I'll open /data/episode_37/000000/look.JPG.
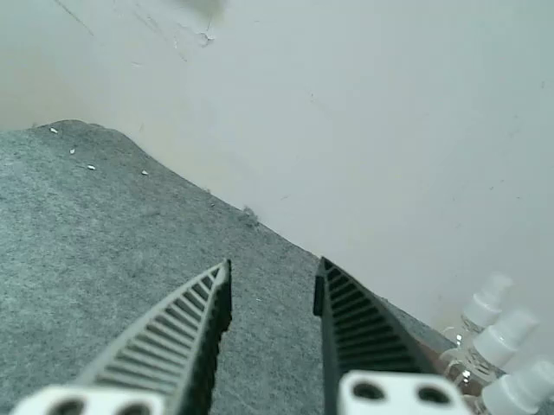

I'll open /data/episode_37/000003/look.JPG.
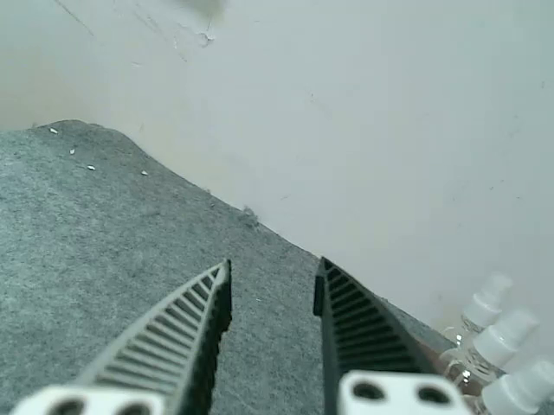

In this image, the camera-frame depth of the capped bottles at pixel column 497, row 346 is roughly 25.9 centimetres.
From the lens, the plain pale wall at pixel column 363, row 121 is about 45.3 centimetres away.
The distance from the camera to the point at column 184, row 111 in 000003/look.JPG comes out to 53.8 centimetres.
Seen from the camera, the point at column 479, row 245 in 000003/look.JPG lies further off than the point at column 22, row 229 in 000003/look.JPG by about 8.9 centimetres.
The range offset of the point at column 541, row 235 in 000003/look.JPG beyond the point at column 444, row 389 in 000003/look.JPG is 34.4 centimetres.
